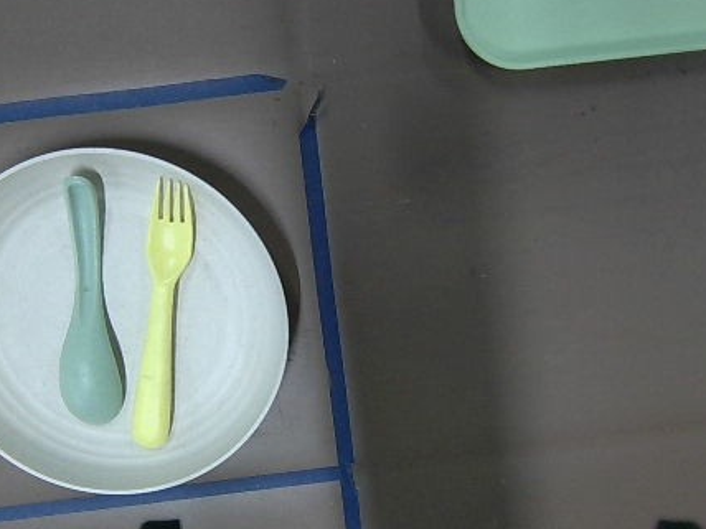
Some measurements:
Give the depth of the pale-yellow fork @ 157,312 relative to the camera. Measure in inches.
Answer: About 17.3 inches.
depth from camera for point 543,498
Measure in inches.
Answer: Close to 19.4 inches.
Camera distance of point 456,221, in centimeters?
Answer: Close to 44.9 centimeters.
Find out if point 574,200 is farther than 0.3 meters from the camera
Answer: yep
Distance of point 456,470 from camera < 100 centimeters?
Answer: yep
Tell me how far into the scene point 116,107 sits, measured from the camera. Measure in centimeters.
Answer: 42.6 centimeters or so.
